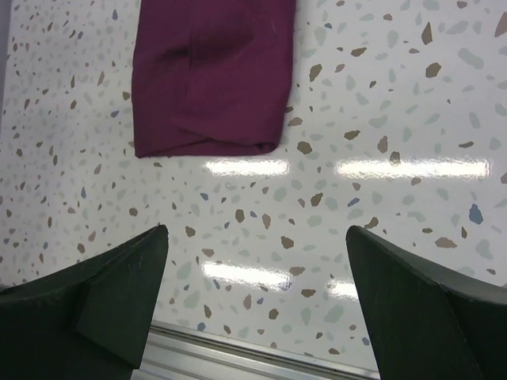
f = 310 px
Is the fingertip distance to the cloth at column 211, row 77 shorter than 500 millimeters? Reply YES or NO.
YES
